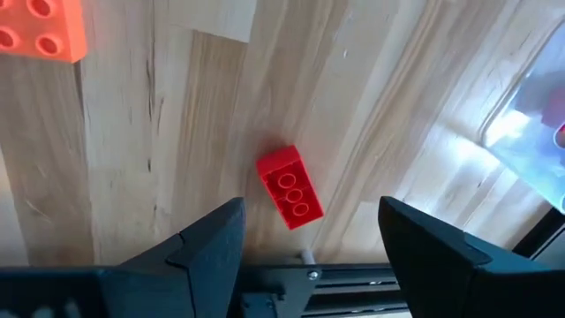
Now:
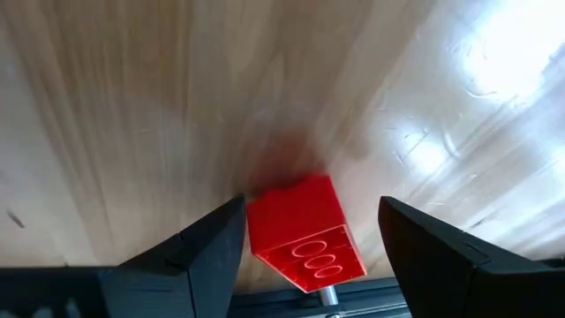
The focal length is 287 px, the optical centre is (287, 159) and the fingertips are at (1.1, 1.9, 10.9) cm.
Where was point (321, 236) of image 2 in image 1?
[292, 169]
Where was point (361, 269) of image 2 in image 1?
[321, 212]
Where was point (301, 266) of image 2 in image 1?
[284, 198]
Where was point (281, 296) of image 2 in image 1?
[276, 264]
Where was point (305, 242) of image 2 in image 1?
[284, 173]
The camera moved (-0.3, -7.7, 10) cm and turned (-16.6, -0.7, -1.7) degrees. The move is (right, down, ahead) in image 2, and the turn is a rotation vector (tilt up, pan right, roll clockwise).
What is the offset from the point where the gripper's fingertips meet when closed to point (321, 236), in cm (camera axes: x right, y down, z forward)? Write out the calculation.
Match in image 1: (292, 169)
Lens distortion: small
With the camera's turn undone = (292, 169) rotated by (16.6, 0.7, 1.7) degrees = (297, 84)
Parallax in y = 84 − 236 = -152 px
Pixels from centre = 84 − 159 = -75 px
Depth = (focal length × move down − pixels from centre × move ahead) / parallax = (287 × (-7.7) − (-75) × 10) / (-152) = (-2209.9 − (-750)) / (-152) = -1459.9 / (-152) = 9.6 cm
Right of the camera = (x − centre x) × depth / focal length = (321 − 287) × 9.6 / 287 = 1.1 cm
Down from the camera = (y − centre y) × depth / focal length = (236 − 159) × 9.6 / 287 = 2.6 cm
Offset = (right, down, depth) − fingertips = (1.1, 2.6, 9.6) − (1.1, 1.9, 10.9) = (0.0, 0.7, -1.3) cm
Would the fingertips close on that exact spot? yes
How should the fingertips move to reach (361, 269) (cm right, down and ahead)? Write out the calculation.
Match in image 1: (321, 212)
Lens distortion: small
With the camera's turn undone = (321, 212) rotated by (16.6, 0.7, 1.7) degrees = (324, 129)
Parallax in y = 129 − 269 = -140 px
Pixels from centre = 129 − 159 = -30 px
Depth = (focal length × move down − pixels from centre × move ahead) / parallax = (287 × (-7.7) − (-30) × 10) / (-140) = (-2209.9 − (-300)) / (-140) = -1909.9 / (-140) = 13.6 cm
Right of the camera = (x − centre x) × depth / focal length = (361 − 287) × 13.6 / 287 = 3.5 cm
Down from the camera = (y − centre y) × depth / focal length = (269 − 159) × 13.6 / 287 = 5.2 cm
Offset = (right, down, depth) − fingertips = (3.5, 5.2, 13.6) − (1.1, 1.9, 10.9) = (2.4, 3.3, 2.7) cm
Would the fingertips close on that exact spot? no
